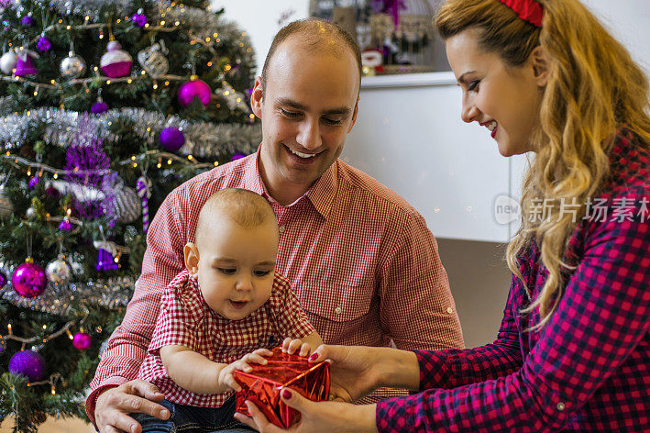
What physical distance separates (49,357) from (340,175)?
4.65 feet

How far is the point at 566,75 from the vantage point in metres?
1.02

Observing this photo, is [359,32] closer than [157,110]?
No

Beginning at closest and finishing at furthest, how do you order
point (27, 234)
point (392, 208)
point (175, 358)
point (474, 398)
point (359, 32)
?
point (474, 398) → point (175, 358) → point (392, 208) → point (27, 234) → point (359, 32)

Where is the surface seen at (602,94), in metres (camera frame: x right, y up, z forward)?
(0.43, 0.19, 1.04)

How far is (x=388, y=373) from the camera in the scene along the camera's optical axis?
49.3 inches

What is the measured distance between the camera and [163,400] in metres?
1.32

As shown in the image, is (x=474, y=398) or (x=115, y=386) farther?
(x=115, y=386)

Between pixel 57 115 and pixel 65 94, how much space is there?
0.08 metres

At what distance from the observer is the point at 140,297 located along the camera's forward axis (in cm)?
160

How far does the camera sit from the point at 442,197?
2.59 metres

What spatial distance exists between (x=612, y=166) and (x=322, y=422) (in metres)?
0.60

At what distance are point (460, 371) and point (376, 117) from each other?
163 centimetres

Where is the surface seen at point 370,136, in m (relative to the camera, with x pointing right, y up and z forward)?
(0.19, 0.33, 2.77)

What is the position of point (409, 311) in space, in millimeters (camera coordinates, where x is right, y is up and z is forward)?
(194, -218, 1545)

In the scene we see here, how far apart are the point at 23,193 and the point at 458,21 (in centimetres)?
168

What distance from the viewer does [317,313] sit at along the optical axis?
151cm

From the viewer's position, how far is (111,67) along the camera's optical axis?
2.17 metres

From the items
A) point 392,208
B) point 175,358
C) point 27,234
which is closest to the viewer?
point 175,358

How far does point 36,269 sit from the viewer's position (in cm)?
217

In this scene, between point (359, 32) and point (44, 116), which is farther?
point (359, 32)

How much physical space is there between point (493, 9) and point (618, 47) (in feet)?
0.74

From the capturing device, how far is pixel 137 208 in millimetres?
2193
